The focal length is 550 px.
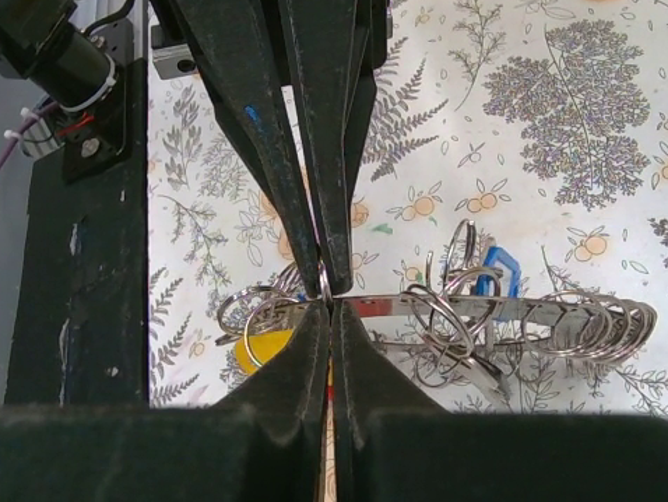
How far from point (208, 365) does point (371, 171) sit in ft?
0.510

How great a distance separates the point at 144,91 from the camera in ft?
1.631

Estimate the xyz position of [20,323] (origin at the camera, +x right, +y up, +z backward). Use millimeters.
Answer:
(-241, -56, -421)

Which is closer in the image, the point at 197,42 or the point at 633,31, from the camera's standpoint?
the point at 197,42

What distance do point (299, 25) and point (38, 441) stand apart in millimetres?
111

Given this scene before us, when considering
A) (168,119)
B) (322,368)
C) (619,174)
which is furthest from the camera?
(168,119)

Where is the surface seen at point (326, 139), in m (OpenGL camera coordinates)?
(-0.002, 0.027, -0.133)

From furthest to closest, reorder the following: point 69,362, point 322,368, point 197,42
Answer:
point 69,362 → point 197,42 → point 322,368

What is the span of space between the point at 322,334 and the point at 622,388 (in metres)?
0.182

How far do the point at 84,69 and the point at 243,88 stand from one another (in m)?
0.416

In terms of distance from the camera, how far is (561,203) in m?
0.286

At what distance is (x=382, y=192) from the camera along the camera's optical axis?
13.22 inches

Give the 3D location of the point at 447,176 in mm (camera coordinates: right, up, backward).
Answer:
(67, 44, -322)

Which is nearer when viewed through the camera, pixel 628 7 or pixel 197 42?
pixel 197 42

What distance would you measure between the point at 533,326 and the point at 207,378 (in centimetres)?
18.7

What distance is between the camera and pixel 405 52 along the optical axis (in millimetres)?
381

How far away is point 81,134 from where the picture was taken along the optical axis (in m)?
0.493

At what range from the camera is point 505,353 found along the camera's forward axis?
0.859 ft

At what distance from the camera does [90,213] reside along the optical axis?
450 mm

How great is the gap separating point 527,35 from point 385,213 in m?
0.148

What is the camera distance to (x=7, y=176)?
0.529 m

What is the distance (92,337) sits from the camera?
1.258 ft

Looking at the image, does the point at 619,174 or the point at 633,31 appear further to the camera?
the point at 633,31
